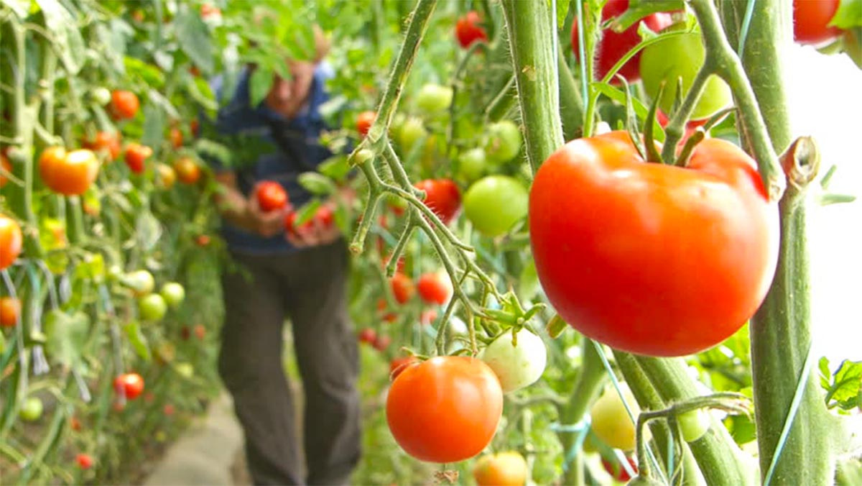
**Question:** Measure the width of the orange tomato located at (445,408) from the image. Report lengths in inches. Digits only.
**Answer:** 2.3

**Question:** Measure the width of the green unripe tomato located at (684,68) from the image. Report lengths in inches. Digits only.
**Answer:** 1.9

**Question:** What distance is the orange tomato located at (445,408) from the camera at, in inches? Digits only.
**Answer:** 22.9

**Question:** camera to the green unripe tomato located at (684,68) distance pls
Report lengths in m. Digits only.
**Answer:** 0.595

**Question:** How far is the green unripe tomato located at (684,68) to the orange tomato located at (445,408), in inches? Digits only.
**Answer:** 8.1

